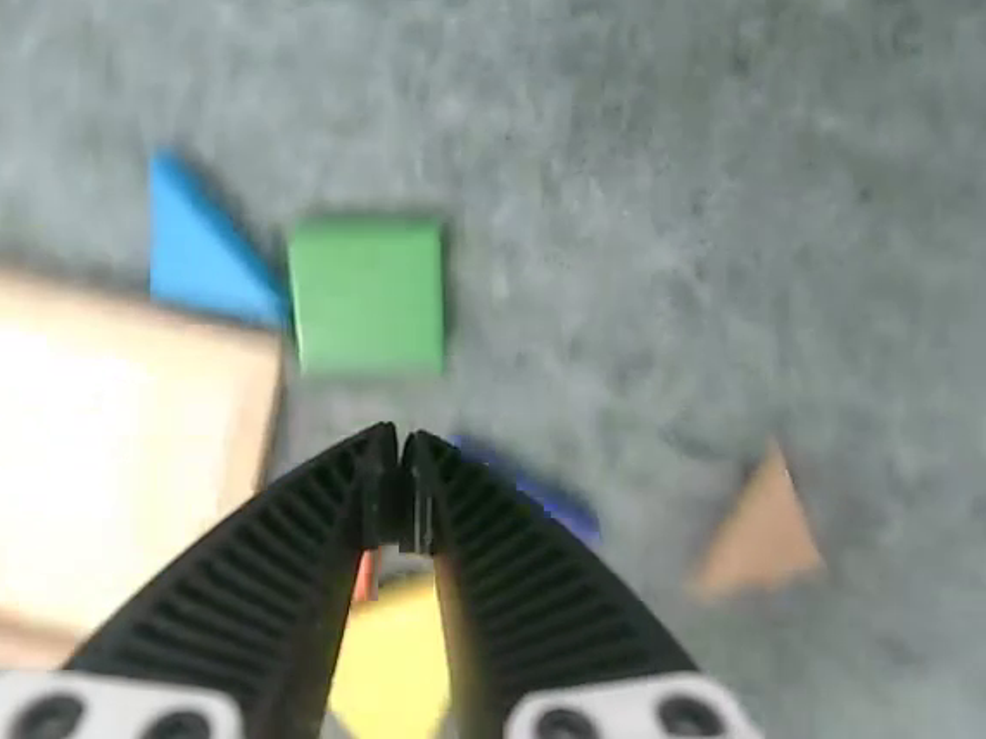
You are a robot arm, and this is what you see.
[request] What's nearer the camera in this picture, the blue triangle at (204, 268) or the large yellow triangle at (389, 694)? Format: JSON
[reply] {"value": "blue triangle"}
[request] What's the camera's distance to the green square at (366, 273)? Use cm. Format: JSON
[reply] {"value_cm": 18.1}
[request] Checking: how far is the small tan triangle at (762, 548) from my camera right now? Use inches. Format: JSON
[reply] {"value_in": 8.0}
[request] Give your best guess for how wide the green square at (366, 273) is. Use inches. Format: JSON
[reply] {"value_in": 1.4}
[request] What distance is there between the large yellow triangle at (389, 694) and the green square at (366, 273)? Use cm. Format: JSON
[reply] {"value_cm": 12.8}
